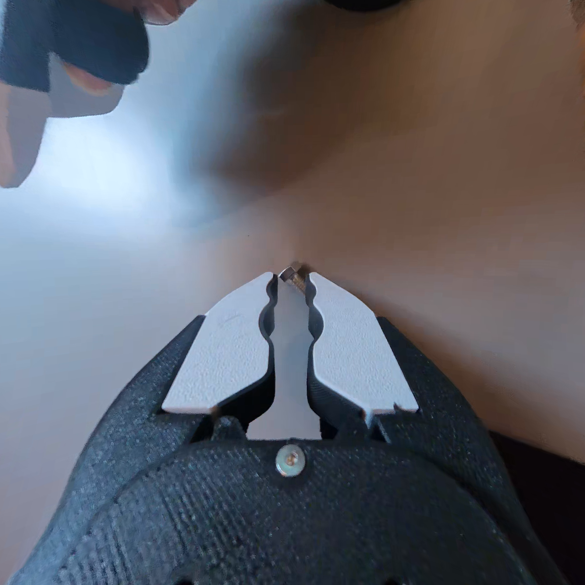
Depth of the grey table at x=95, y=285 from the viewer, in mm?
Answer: 183 millimeters
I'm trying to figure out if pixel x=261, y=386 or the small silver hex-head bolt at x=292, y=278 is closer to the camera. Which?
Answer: Pixel x=261, y=386
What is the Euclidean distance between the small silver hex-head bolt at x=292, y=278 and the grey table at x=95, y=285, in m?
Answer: 0.150 meters
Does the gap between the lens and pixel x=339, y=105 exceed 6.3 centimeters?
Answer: Yes
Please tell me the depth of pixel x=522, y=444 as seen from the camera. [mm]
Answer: 144 millimeters
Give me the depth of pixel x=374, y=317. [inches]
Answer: 3.7 inches
